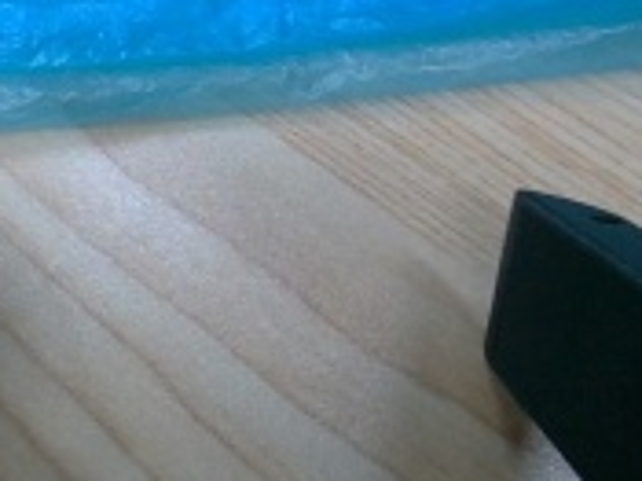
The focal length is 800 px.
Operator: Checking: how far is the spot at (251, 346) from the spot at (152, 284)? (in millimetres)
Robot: 17
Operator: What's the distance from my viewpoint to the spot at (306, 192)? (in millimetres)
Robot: 126
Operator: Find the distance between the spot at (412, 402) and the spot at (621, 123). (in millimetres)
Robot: 60
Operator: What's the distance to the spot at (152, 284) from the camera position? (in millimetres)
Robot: 114
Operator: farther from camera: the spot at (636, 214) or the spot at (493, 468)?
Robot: spot at (636, 214)
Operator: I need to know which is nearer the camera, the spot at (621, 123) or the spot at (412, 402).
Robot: spot at (412, 402)
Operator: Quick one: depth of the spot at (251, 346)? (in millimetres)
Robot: 112
